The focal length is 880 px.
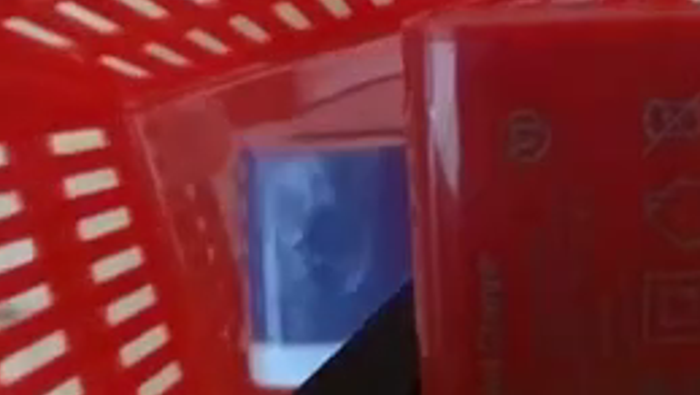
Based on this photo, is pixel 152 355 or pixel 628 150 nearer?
pixel 628 150

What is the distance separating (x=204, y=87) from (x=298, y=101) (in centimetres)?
1.6

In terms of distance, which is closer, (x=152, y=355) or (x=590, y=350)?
(x=590, y=350)

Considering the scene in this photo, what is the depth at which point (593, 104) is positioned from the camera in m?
0.066

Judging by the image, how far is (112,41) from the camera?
0.131m

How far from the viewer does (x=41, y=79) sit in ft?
0.443

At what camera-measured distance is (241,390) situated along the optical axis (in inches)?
6.35

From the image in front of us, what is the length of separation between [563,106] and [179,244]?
0.105 metres

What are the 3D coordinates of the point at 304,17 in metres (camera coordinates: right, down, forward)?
(-0.007, -0.028, 0.137)

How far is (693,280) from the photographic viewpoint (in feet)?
0.221

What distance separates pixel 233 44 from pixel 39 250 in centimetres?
4.2

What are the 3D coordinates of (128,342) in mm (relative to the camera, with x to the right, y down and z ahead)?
(-35, 23, 147)

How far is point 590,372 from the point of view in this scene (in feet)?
0.228

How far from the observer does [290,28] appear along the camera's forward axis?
14.0 centimetres

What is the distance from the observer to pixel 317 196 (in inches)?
4.99

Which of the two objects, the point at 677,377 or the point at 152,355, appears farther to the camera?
the point at 152,355

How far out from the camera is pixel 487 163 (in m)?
0.069

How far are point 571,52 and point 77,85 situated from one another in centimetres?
9.6

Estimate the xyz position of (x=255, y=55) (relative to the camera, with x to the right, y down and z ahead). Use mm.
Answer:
(-15, -24, 148)

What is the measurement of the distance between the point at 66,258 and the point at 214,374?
3.7 centimetres

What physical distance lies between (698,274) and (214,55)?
0.317ft
